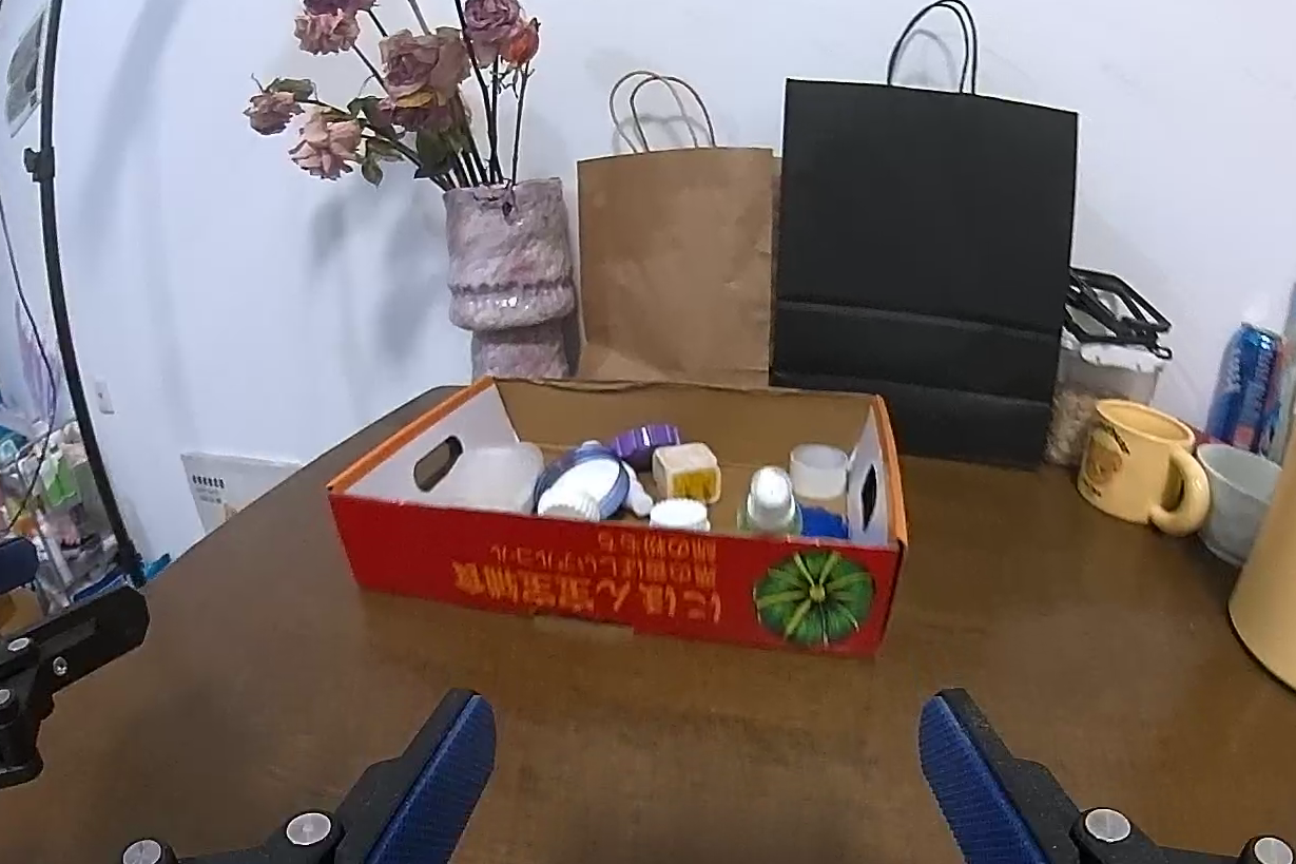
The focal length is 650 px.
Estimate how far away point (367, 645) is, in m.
0.326
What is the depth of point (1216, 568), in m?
0.389
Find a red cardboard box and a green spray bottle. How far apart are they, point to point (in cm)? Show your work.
Red cardboard box: pixel (612, 578), depth ≈ 32.6 cm
Green spray bottle: pixel (772, 503), depth ≈ 27.4 cm
Difference in the image plane ≈ 8.5 cm
Depth difference = 32.6 - 27.4 = 5.2 cm
Distance = √(difference in the image plane² + depth difference²) = √(8.5² + 5.2²) = 10.0 cm
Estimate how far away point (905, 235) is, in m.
0.484
